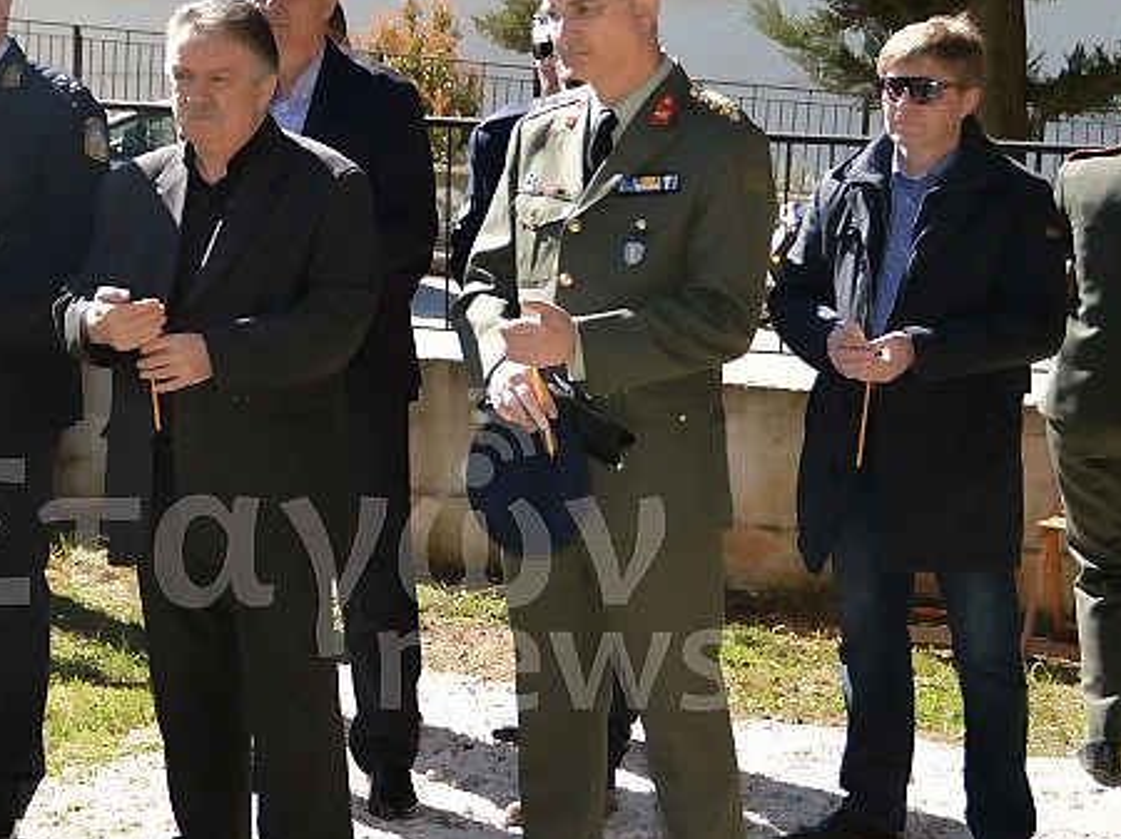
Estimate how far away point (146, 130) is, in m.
11.15
